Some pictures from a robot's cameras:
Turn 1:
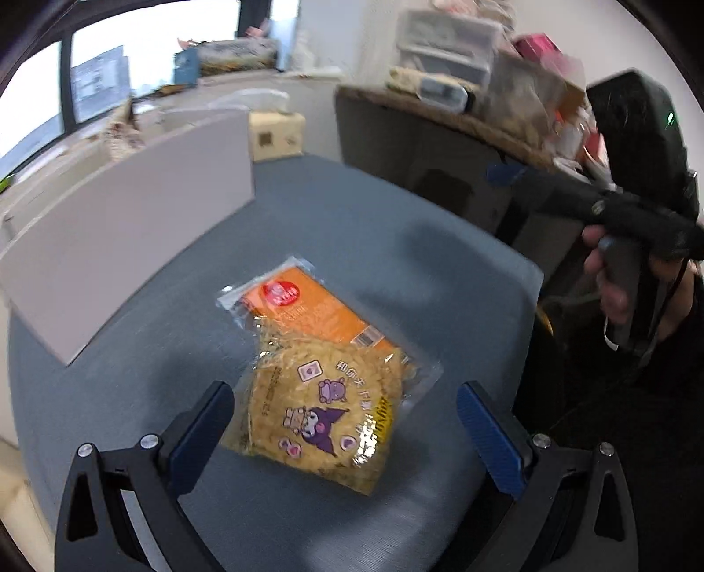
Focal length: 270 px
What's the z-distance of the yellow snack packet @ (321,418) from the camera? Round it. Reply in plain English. Looks like 14 cm.
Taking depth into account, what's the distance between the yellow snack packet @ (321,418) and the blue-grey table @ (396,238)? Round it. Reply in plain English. 22 cm
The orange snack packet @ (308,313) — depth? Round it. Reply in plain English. 19 cm from the camera.
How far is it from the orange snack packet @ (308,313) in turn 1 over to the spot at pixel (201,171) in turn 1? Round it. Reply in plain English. They're about 18 cm apart.
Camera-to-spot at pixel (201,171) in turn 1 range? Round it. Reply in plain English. The camera is 21 cm from the spot at pixel (201,171) in turn 1.
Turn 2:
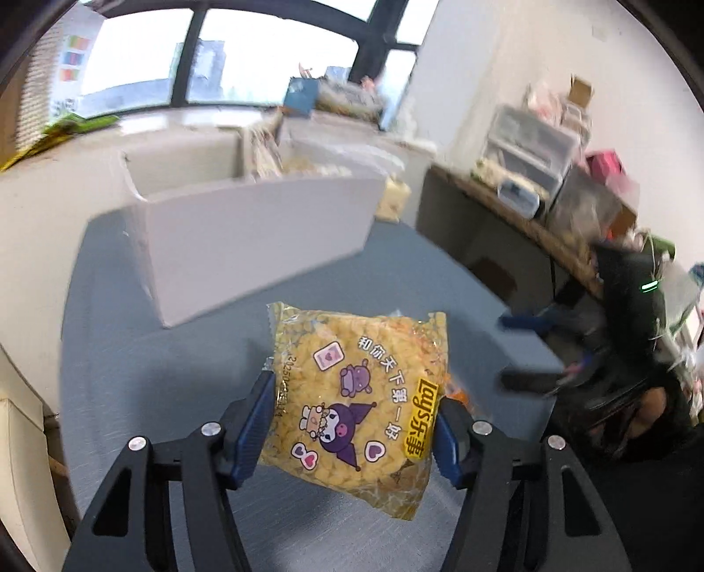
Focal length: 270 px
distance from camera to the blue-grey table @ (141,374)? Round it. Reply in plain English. Somewhere near 16 cm.
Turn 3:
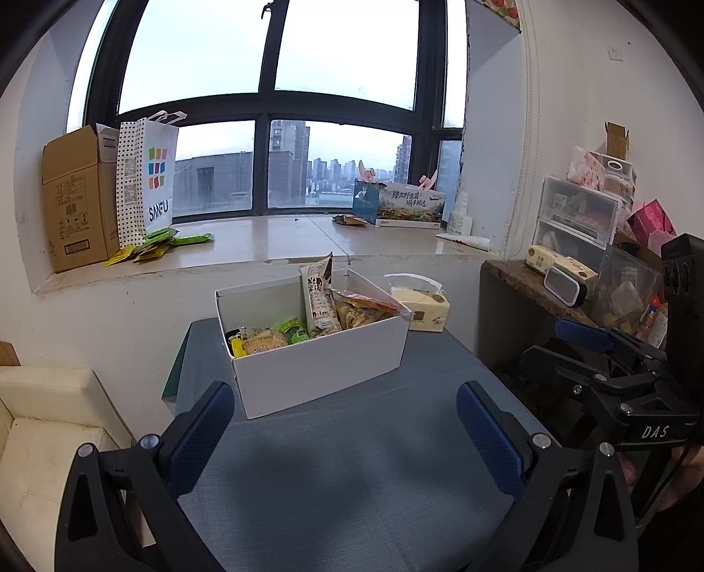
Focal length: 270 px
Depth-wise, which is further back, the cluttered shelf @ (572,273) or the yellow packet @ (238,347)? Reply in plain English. I think the cluttered shelf.
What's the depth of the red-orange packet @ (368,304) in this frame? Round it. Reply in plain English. Depth: 45 cm.
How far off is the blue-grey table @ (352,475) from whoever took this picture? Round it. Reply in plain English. 30 cm, roughly.
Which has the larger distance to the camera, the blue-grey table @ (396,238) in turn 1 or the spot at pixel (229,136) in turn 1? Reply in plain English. The more distant is the blue-grey table @ (396,238) in turn 1.
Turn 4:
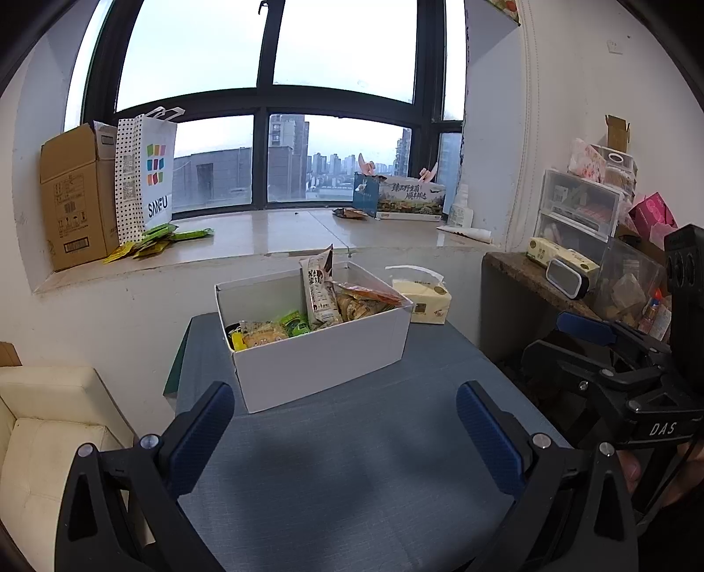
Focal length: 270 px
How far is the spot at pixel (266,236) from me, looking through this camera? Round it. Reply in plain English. Estimated at 68 cm.
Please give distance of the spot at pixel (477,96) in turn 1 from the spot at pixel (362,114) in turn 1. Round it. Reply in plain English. About 38 cm, straight-line.
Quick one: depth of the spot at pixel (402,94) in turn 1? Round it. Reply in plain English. Estimated at 55 cm.
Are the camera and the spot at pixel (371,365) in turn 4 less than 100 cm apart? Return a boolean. true
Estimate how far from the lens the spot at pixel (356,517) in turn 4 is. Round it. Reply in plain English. 24 cm from the camera.
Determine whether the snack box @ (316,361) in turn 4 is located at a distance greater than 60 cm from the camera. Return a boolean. false
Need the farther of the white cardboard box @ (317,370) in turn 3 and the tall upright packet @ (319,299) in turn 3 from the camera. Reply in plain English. Looks like the tall upright packet.
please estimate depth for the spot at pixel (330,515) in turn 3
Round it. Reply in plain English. About 24 cm.
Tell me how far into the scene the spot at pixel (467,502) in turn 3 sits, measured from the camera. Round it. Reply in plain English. The camera is 25 cm from the spot at pixel (467,502) in turn 3.
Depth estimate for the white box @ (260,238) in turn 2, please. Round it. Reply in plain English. Somewhere near 23 cm.
